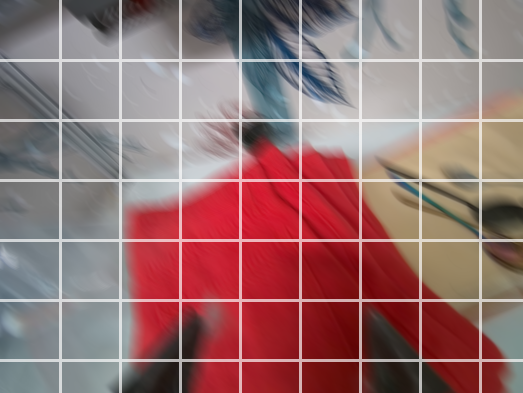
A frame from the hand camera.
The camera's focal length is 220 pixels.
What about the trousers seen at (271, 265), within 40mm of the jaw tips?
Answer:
no
